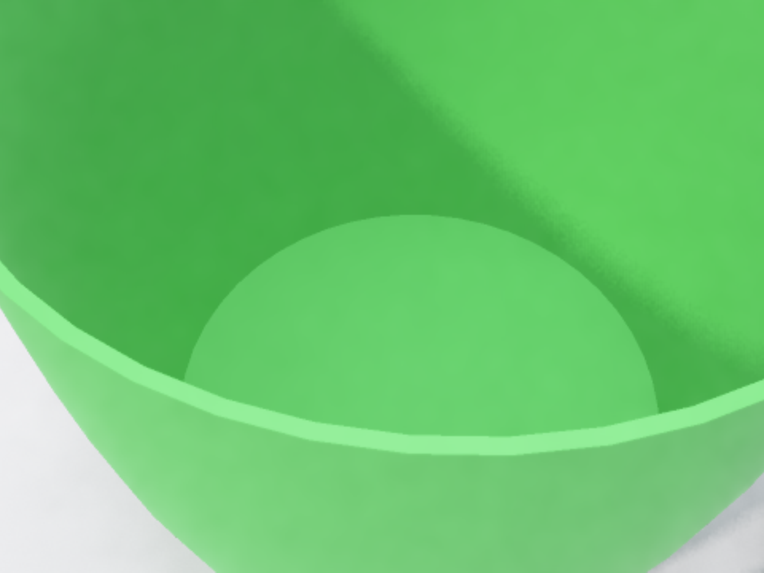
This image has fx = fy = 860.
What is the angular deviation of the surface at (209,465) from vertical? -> approximately 0 deg
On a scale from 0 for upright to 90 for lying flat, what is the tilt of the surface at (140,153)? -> approximately 5 deg
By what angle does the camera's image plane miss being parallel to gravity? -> approximately 53 deg
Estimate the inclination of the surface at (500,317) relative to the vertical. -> approximately 90 deg
